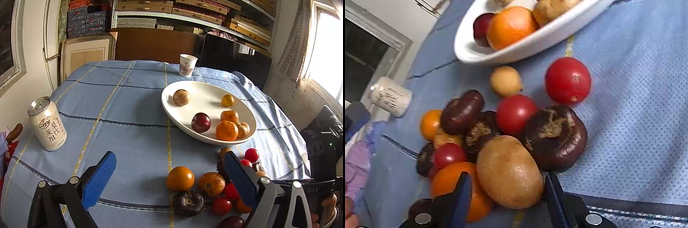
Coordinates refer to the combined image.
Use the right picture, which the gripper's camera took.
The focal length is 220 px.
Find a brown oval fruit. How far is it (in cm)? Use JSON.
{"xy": [509, 171], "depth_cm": 10.7}
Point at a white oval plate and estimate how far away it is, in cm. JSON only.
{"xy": [578, 22], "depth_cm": 14.0}
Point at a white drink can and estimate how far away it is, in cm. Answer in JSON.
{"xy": [389, 97], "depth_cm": 40.2}
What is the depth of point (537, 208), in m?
0.128
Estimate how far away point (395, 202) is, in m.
0.281
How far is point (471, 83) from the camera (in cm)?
26.5
